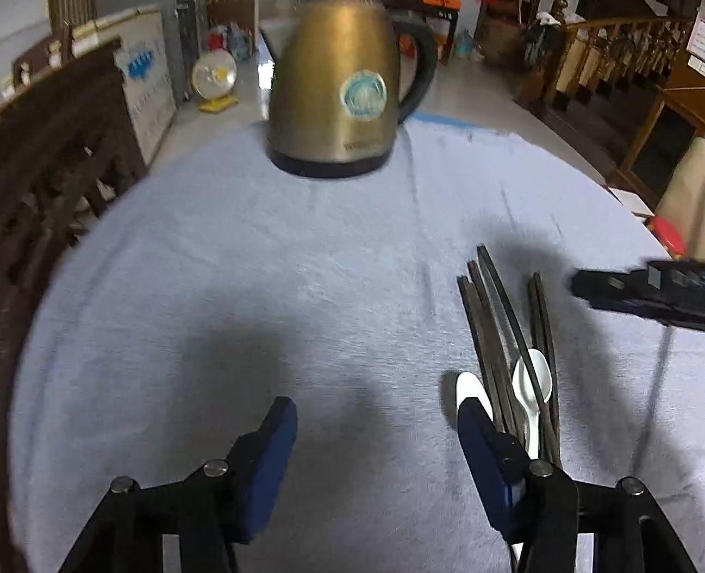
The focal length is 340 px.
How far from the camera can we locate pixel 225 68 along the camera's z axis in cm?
177.3

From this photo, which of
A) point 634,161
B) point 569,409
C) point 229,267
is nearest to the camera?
point 569,409

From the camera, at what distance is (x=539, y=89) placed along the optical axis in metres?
2.28

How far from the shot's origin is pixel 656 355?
0.23 metres

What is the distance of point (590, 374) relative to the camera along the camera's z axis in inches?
8.62

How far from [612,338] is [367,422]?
0.24 m

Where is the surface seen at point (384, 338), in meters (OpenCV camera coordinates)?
(0.022, 0.037, 0.232)

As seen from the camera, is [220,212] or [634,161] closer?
[220,212]

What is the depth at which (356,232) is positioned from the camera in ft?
0.98

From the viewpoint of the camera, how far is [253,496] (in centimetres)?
6.5

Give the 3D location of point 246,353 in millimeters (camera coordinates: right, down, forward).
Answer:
(-74, 45, 220)

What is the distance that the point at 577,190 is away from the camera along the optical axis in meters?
0.40

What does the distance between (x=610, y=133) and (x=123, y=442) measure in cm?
300.2

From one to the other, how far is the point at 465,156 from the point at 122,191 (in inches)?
24.74

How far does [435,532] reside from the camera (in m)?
0.15

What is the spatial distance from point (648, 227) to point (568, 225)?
4.979ft

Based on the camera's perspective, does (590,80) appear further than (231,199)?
Yes

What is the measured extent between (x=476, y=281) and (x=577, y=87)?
321.8 cm

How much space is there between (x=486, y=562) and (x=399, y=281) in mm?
216

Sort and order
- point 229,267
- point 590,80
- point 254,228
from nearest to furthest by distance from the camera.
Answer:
point 229,267 → point 254,228 → point 590,80

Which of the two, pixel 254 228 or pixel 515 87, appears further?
pixel 515 87

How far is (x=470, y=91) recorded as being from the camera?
253.1cm

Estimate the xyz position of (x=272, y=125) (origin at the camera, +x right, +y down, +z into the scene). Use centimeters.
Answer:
(-9.2, -18.2, 33.7)
